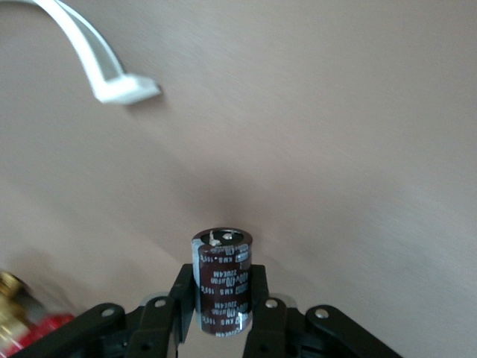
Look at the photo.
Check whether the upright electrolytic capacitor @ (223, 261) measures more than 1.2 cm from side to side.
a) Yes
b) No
a
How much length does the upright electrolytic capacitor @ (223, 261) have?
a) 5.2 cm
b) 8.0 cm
a
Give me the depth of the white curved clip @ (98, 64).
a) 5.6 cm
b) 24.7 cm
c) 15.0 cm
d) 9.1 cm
c
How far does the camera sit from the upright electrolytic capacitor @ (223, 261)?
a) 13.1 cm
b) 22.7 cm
a
